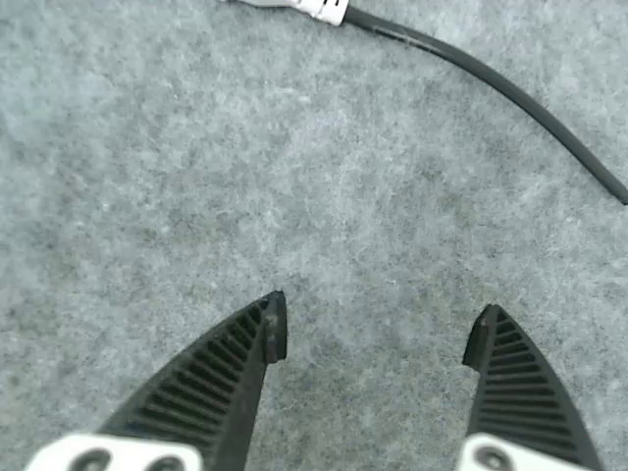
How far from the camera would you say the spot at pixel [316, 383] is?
5.2 in
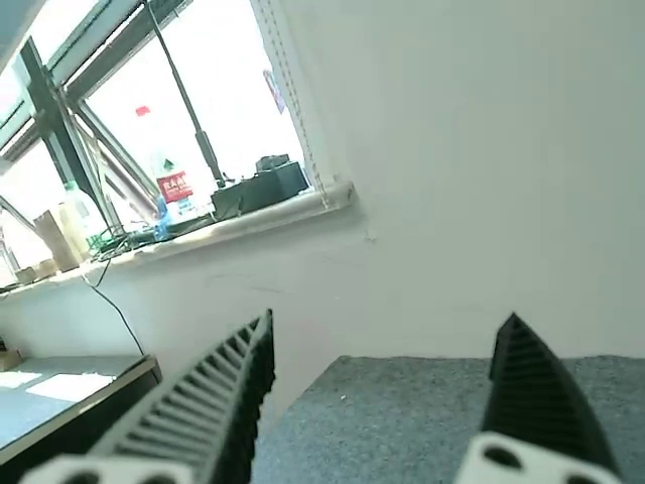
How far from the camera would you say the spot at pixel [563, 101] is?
17.7 in
